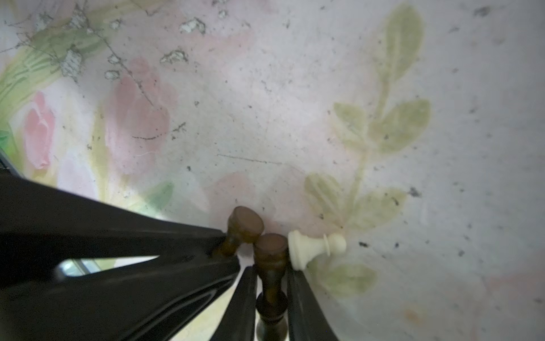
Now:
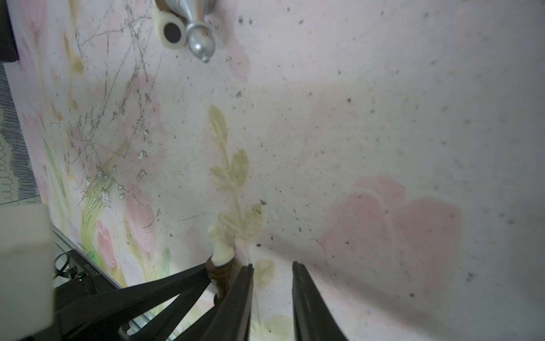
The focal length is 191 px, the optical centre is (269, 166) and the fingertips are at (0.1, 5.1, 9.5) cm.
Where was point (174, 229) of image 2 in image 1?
[200, 163]
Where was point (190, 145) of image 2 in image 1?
[314, 50]
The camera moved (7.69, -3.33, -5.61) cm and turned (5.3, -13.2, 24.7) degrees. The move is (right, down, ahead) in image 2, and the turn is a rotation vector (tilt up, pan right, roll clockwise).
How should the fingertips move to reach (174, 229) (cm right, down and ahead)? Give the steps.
Match in image 1: (200, 163)
Lens distortion: small
With the camera's turn undone = (200, 163) rotated by (-5.3, 13.2, -24.7) degrees = (253, 199)
Disparity in x = 253 - 174 = 79 px
Pixels from centre = 253 - 269 = -16 px
Depth = (focal length × move right - pixels from centre × move ahead) / disparity = (191 × 7.69 - (-16) × (-5.61)) / 79 = (1468.79 - 89.76) / 79 = 1379.03 / 79 = 17.5 cm
Right of the camera ≈ -8.7 cm
Down from the camera ≈ 5.4 cm
From the fingertips = (right, down, depth) - fingertips = (-8.7, 5.4, 17.5) - (0.1, 5.1, 9.5) = (-8.8, 0.3, 8.0) cm
Would the fingertips close on that exact spot? no
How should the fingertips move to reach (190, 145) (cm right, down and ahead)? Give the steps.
Match in image 1: (314, 50)
Lens distortion: small
With the camera's turn undone = (314, 50) rotated by (-5.3, 13.2, -24.7) degrees = (308, 50)
Disparity in x = 308 - 190 = 118 px
Pixels from centre = 308 - 269 = 39 px
Depth = (focal length × move right - pixels from centre × move ahead) / disparity = (191 × 7.69 - 39 × (-5.61)) / 118 = (1468.79 - (-218.79)) / 118 = 1687.58 / 118 = 14.3 cm
Right of the camera = (x - centre x) × depth / focal length = (190 - 269) × 14.3 / 191 = -5.9 cm
Down from the camera = (y - centre y) × depth / focal length = (145 - 166) × 14.3 / 191 = -1.6 cm
From the fingertips = (right, down, depth) - fingertips = (-5.9, -1.6, 14.3) - (0.1, 5.1, 9.5) = (-6.0, -6.7, 4.8) cm
Would the fingertips close on that exact spot? no
